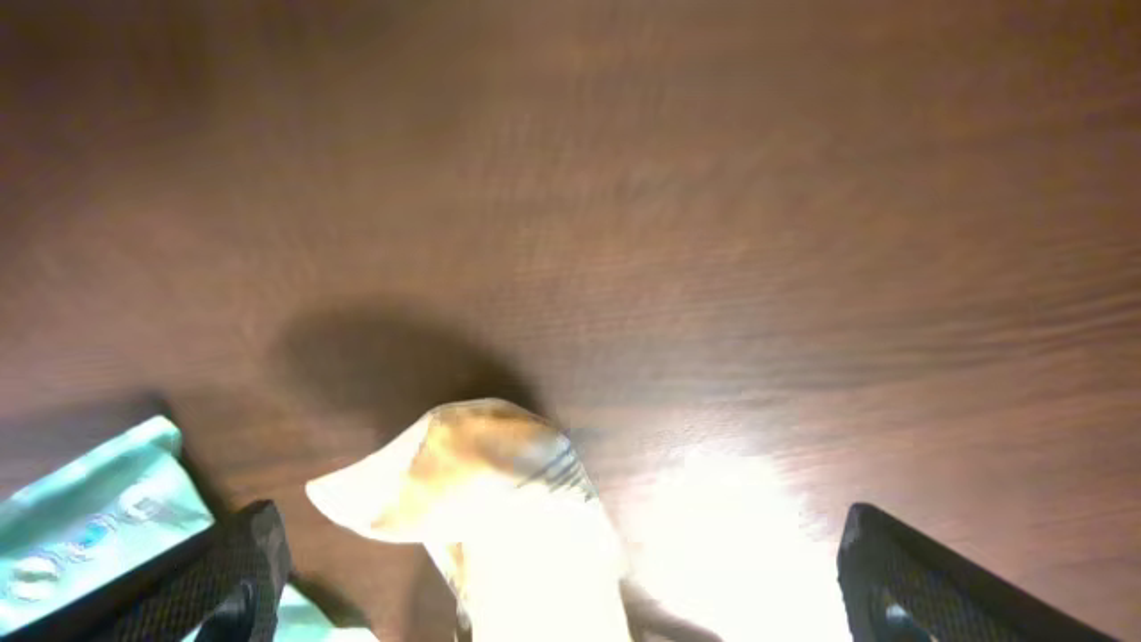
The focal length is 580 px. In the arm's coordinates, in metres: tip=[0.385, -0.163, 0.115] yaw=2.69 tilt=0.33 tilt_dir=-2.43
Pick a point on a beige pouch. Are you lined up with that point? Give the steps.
Beige pouch: at (482, 482)
Going straight down, the gripper lands at: (523, 370)
Offset right in the picture ≈ -0.015 m
Offset up in the picture ≈ -0.023 m
Picture right, in the arm's axes = (cos(yaw), sin(yaw)) = (cos(2.69), sin(2.69)) = (-0.900, 0.436)
Picture up, in the arm's axes = (-sin(yaw), cos(yaw)) = (-0.436, -0.900)
Move = offset right × picture right + offset up × picture up = -0.015 × (-0.900, 0.436) + (-0.023) × (-0.436, -0.900) = (0.024, 0.014) m
Target = tip + move = (0.385, -0.163) + (0.024, 0.014) = (0.409, -0.149) m
Distance to move = √(0.024² + 0.014²) = 0.028 m
Lined up (within 0.02 m)? 0.028 ≥ 0.02, so no
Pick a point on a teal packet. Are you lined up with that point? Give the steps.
Teal packet: at (90, 518)
Going straight down, the gripper lands at: (523, 370)
Offset right in the picture ≈ -0.133 m
Offset up in the picture ≈ -0.037 m
Picture right, in the arm's axes = (cos(yaw), sin(yaw)) = (cos(2.69), sin(2.69)) = (-0.900, 0.436)
Picture up, in the arm's axes = (-sin(yaw), cos(yaw)) = (-0.436, -0.900)
Move = offset right × picture right + offset up × picture up = -0.133 × (-0.900, 0.436) + (-0.037) × (-0.436, -0.900) = (0.136, -0.025) m
Target = tip + move = (0.385, -0.163) + (0.136, -0.025) = (0.521, -0.188) m
Distance to move = √(0.136² + (-0.025)²) = 0.138 m
Lined up (within 0.02 m)? 0.138 ≥ 0.02, so no
